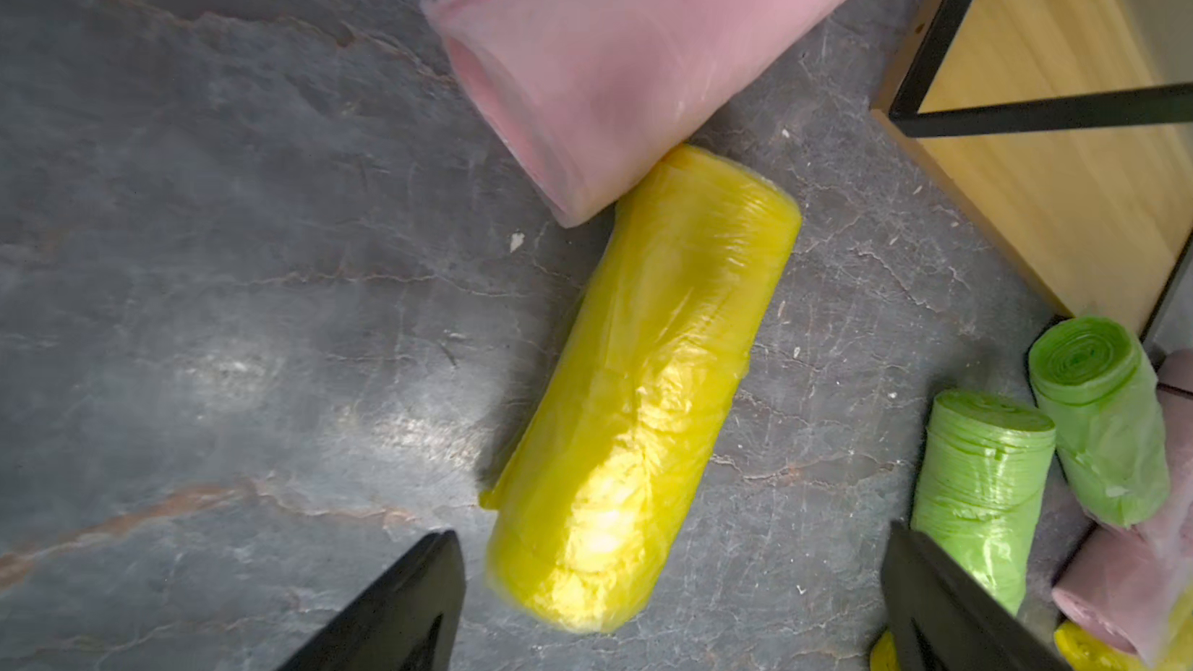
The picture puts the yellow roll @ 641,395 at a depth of 0.133 metres.
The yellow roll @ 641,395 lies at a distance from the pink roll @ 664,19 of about 0.088 metres.
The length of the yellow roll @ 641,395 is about 0.129 metres.
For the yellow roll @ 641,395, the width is 0.053 metres.
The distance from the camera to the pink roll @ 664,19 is 0.111 metres.
